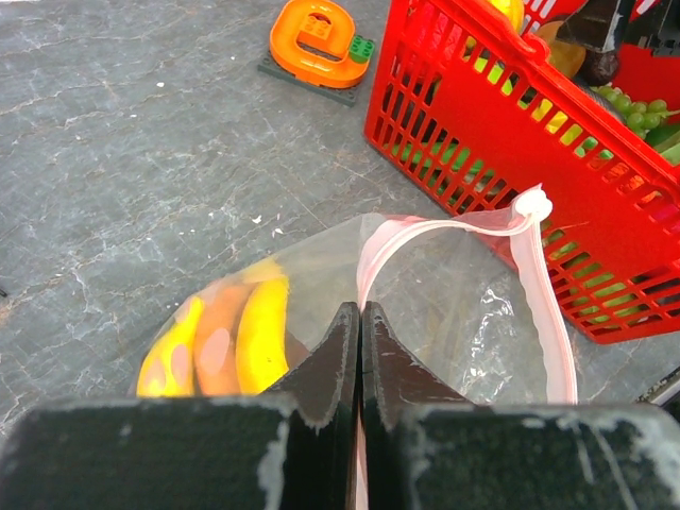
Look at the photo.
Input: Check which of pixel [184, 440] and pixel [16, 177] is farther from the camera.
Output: Pixel [16, 177]
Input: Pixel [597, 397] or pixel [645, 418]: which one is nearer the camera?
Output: Pixel [645, 418]
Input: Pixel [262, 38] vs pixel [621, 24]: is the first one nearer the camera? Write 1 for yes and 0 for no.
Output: 0
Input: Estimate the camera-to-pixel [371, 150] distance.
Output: 56.4 centimetres
